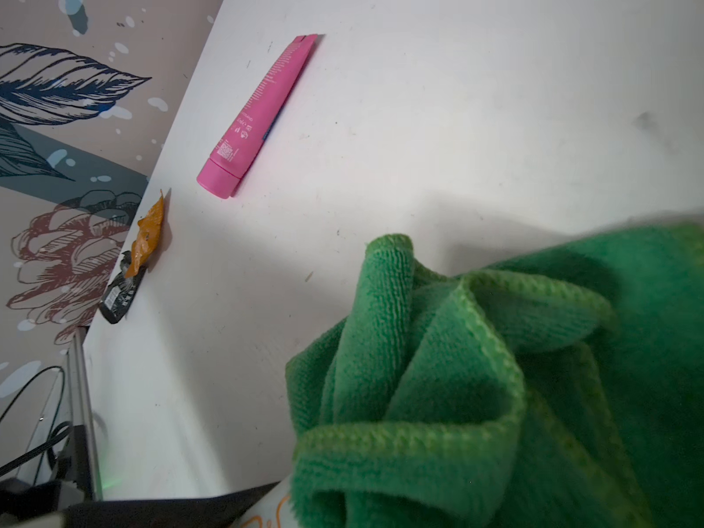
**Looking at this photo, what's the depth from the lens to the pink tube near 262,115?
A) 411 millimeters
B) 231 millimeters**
B)

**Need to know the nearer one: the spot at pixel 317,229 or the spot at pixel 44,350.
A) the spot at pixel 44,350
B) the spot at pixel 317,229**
B)

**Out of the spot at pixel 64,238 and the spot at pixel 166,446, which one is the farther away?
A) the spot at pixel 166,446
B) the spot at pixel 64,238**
B)

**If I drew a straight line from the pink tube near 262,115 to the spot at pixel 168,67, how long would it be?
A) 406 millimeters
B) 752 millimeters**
A)

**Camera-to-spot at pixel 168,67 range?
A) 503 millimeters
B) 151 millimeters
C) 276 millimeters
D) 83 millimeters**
A)

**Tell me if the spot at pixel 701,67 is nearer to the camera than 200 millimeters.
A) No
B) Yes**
B)

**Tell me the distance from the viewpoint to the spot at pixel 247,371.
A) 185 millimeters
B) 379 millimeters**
A)

